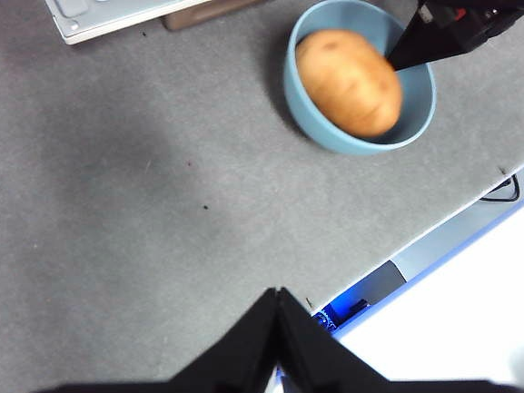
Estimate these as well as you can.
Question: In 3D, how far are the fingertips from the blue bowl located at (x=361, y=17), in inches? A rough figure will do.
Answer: 11 inches

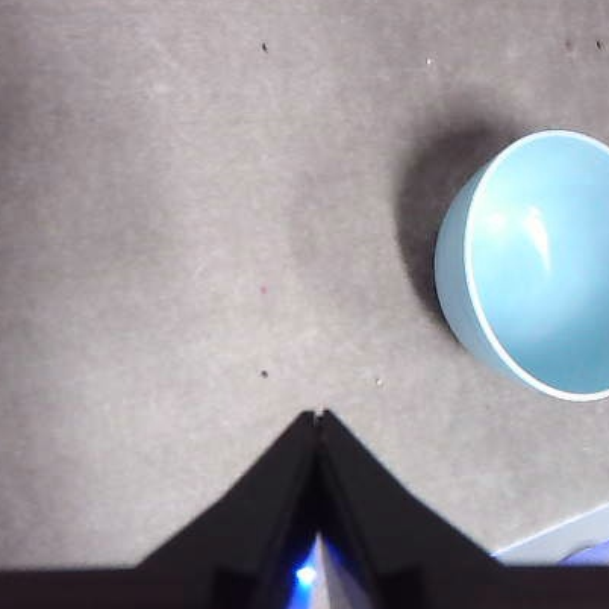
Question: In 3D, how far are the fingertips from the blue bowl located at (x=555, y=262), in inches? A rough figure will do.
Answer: 11 inches

